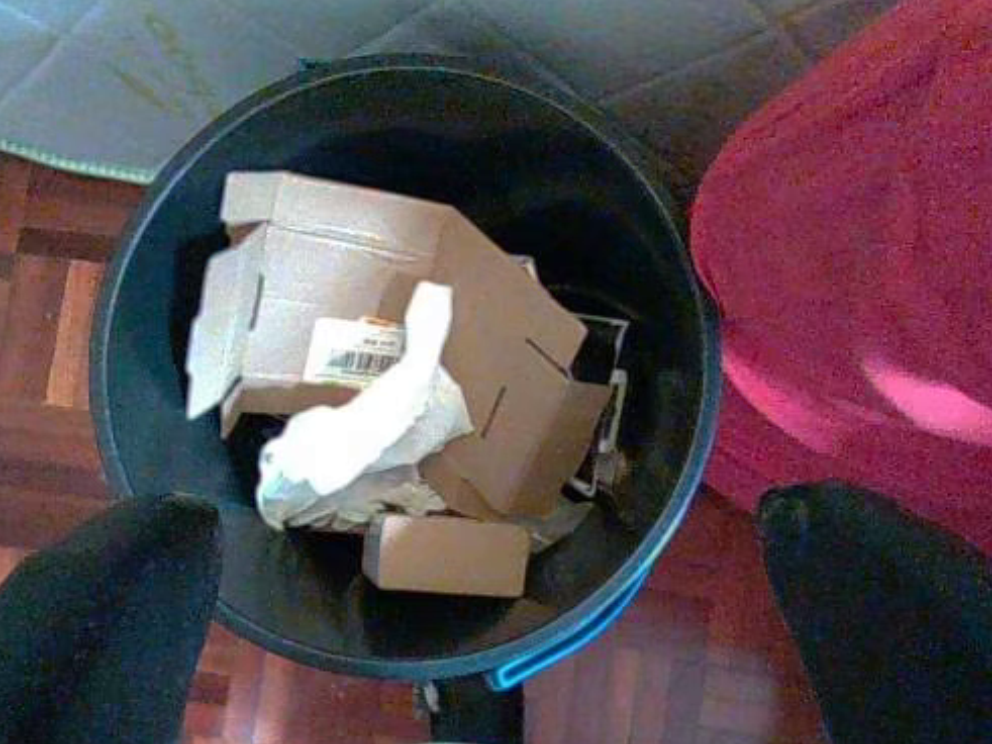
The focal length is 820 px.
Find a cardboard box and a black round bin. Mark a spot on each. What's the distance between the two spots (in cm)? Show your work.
Cardboard box: at (451, 556), depth ≈ 41.2 cm
Black round bin: at (524, 158), depth ≈ 40.9 cm
Gap across the image ≈ 20.3 cm
Depth gap = 41.2 - 40.9 = 0.3 cm
Total distance = sqrt(gap across the image^2 + depth gap^2) = sqrt(20.3^2 + 0.3^2) = 20.3 cm
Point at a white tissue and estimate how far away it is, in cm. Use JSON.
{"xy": [411, 411], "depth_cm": 43.6}
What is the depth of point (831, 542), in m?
0.088
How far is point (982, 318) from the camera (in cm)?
17.5
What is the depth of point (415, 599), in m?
0.436
